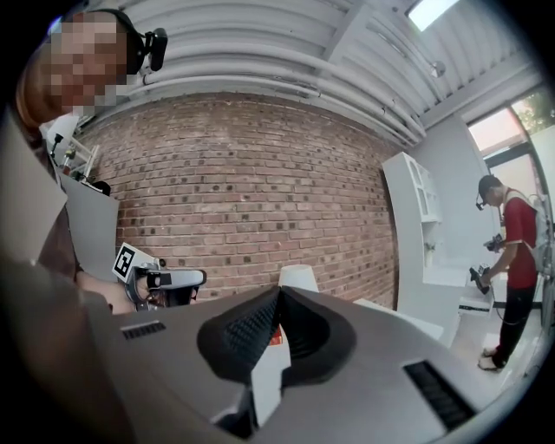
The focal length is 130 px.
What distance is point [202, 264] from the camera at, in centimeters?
63.3cm
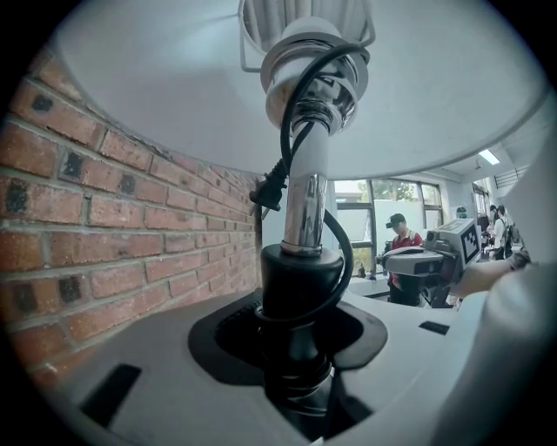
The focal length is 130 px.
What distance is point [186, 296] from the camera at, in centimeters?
30.9cm
